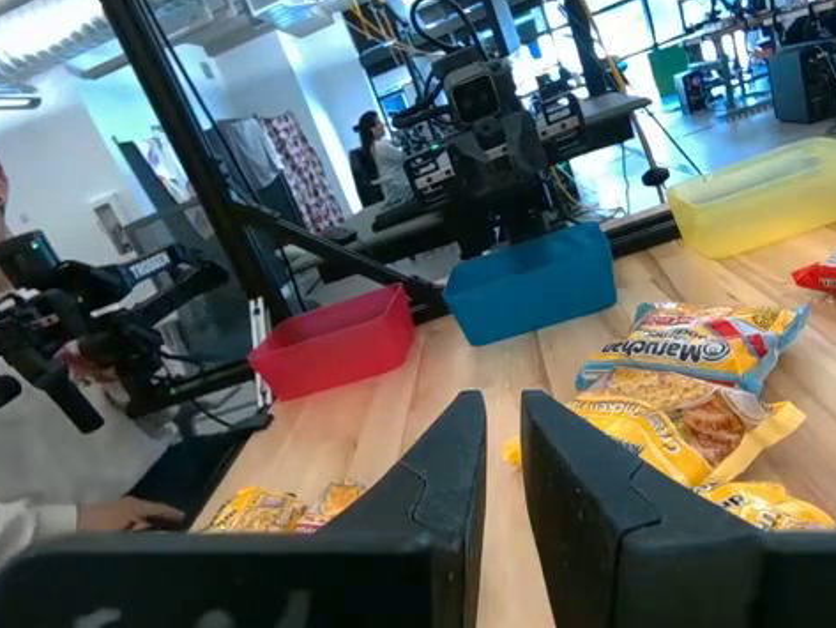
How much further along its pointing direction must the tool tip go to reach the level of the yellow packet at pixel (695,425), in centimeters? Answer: Approx. 18 centimeters.
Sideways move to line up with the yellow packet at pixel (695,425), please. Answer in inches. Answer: Just about 5 inches right.
